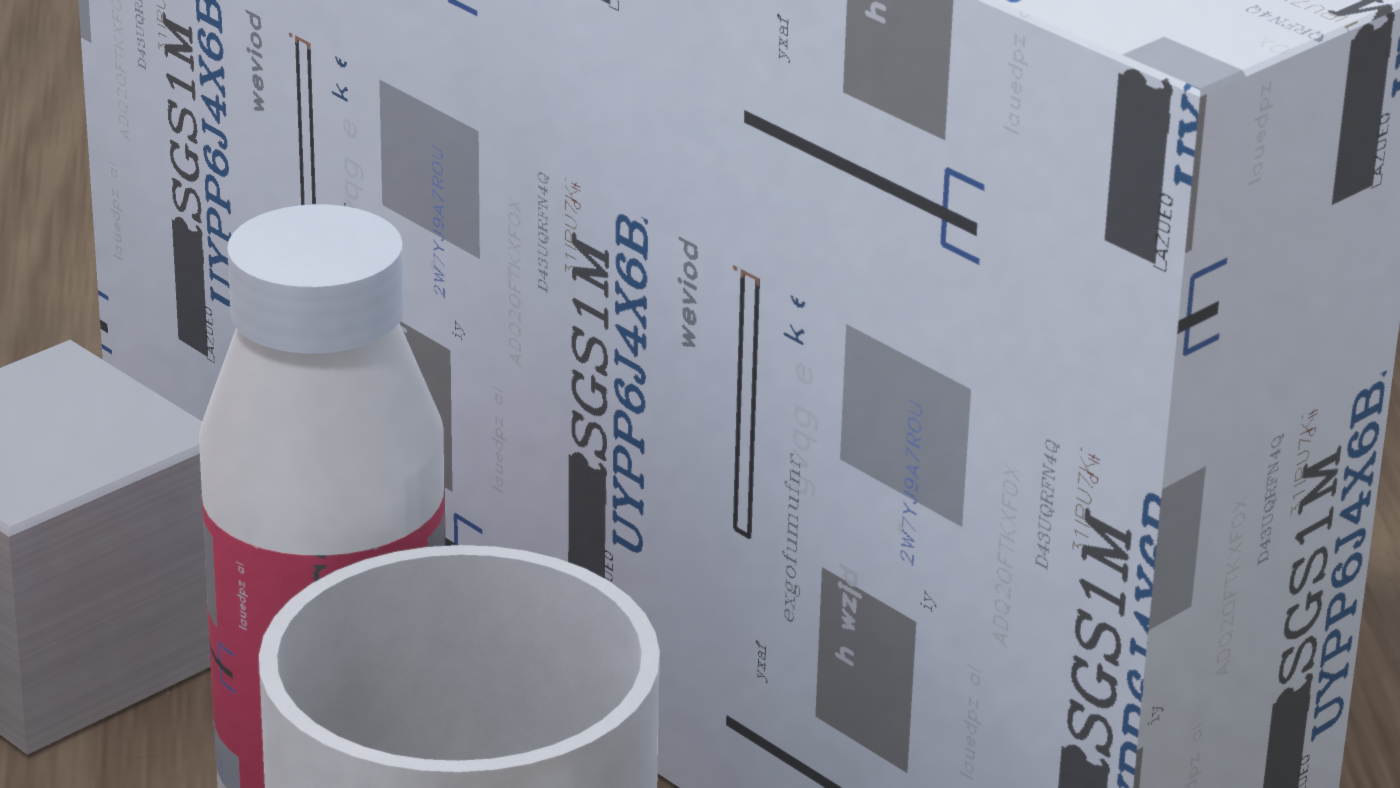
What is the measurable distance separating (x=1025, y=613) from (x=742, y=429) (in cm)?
6.9

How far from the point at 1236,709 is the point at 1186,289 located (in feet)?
0.307

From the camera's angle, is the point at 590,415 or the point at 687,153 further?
the point at 590,415

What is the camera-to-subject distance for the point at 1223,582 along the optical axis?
0.628m

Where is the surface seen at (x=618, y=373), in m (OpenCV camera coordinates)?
(-0.015, -0.004, 0.700)

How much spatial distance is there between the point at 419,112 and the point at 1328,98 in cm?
19.6

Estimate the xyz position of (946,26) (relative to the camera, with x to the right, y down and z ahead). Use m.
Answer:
(0.039, -0.058, 0.604)

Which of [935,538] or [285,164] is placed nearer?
[935,538]

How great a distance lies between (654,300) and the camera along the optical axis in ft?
2.247

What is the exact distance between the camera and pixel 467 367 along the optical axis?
736mm

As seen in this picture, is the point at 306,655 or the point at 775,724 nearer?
the point at 306,655

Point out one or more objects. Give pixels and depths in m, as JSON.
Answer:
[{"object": "bottle", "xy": [307, 441], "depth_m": 0.658}]

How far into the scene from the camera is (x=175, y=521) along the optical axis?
74.1 centimetres

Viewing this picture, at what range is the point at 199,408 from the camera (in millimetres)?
817

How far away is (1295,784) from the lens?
2.202 feet

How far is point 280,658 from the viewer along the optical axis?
0.638 m

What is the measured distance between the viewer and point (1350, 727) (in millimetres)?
755

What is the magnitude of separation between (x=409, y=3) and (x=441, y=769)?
16.8 centimetres
